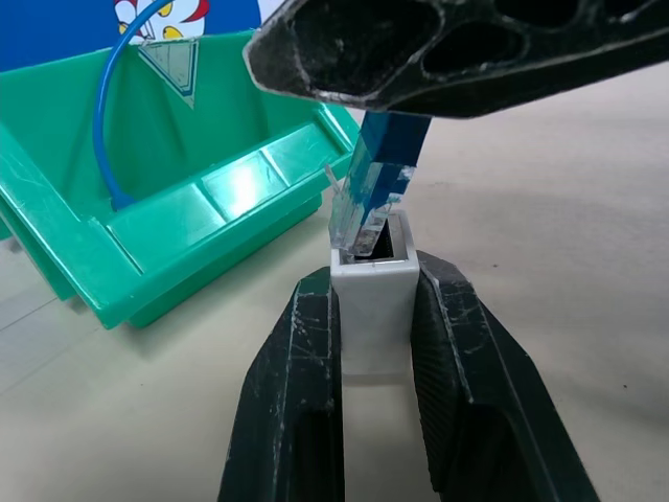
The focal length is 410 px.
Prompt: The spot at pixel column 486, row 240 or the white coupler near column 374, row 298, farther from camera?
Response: I think the spot at pixel column 486, row 240.

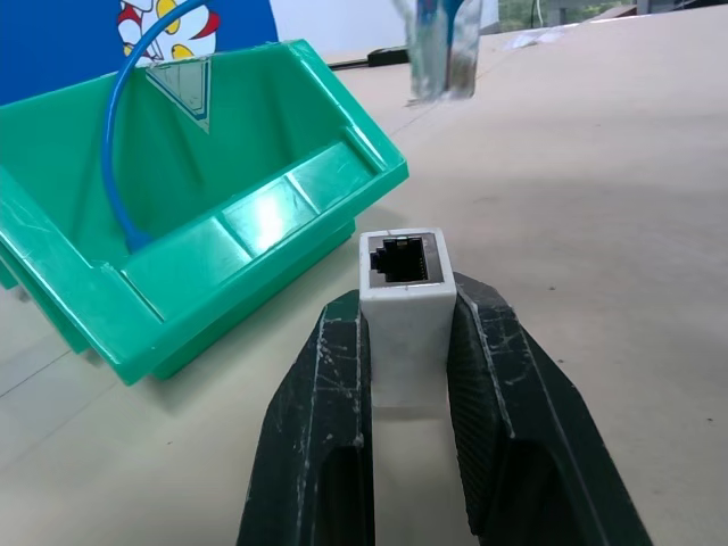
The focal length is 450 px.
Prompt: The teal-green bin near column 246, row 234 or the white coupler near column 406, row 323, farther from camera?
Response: I think the teal-green bin.

